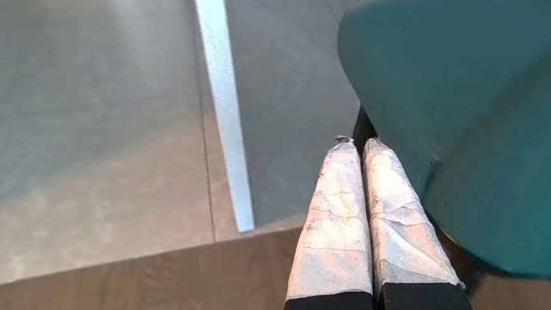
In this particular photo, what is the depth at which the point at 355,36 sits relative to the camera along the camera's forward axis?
483 millimetres

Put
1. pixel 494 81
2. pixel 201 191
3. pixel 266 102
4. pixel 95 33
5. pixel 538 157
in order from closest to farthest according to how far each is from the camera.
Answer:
pixel 538 157 → pixel 494 81 → pixel 201 191 → pixel 266 102 → pixel 95 33

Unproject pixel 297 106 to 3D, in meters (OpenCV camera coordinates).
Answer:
(0.075, -0.158, 1.358)

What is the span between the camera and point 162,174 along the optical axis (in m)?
1.164

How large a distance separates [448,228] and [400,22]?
0.268 meters

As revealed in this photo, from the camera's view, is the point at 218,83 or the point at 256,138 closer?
the point at 218,83

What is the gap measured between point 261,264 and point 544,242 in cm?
74.3

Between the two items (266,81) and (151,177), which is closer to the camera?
(151,177)

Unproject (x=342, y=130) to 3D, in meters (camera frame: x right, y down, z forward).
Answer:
(0.210, -0.076, 1.266)

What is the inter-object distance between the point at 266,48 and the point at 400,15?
1175 millimetres

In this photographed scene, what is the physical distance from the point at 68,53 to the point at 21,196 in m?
0.720

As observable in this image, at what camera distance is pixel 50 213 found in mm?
1072

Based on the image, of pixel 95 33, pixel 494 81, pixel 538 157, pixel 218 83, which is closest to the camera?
pixel 538 157

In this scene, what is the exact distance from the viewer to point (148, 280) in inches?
36.48

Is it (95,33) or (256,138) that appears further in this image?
(95,33)

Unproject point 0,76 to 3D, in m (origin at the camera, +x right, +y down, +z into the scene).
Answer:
(-0.937, -0.265, 1.525)

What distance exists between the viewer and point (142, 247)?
3.248 feet

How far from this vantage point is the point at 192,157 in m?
1.211

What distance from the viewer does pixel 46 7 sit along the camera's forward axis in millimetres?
1886

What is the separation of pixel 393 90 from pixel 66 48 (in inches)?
62.29

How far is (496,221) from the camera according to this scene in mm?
273

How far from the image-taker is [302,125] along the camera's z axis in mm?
1289

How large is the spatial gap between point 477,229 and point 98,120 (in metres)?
1.274
